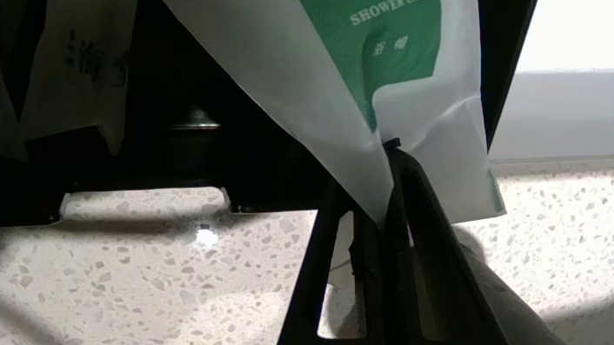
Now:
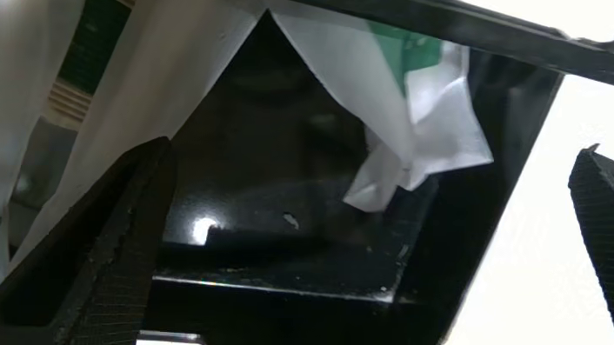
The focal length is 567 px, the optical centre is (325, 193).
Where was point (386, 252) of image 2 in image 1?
hidden
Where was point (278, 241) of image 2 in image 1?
hidden
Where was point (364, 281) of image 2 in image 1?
hidden
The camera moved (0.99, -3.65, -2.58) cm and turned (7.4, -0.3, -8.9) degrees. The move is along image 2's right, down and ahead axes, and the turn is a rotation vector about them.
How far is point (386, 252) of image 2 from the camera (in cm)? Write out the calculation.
Match in image 1: hidden, so can't triangulate
Depth ≈ 22.9 cm
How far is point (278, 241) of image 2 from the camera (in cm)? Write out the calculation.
Match in image 1: hidden, so can't triangulate
Depth ≈ 21.7 cm
